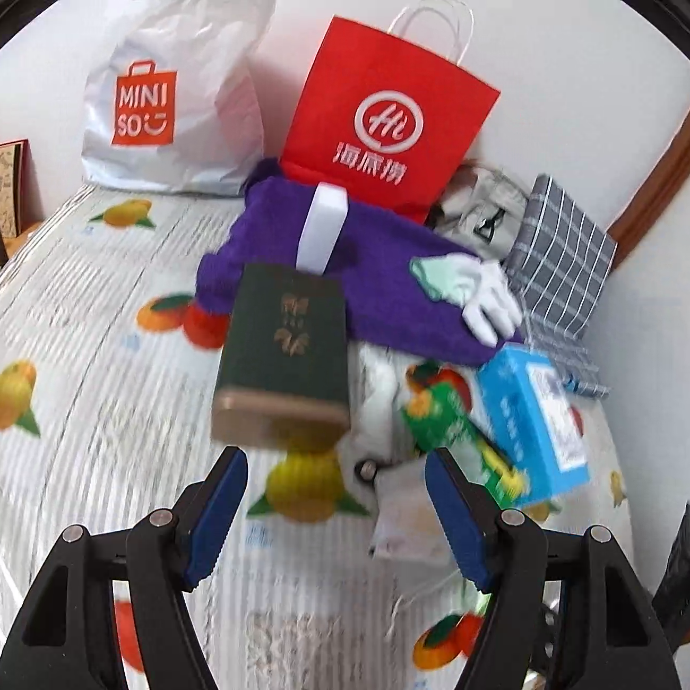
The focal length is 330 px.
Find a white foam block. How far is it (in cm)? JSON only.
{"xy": [328, 212], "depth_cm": 26.7}
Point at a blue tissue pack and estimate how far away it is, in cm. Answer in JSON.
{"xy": [523, 394], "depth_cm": 27.1}
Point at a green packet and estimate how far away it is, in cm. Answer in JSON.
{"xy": [437, 420], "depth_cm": 23.6}
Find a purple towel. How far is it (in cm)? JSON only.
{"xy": [367, 243], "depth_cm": 39.5}
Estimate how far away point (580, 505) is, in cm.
29.9
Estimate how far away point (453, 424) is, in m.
0.24
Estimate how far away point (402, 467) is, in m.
0.23
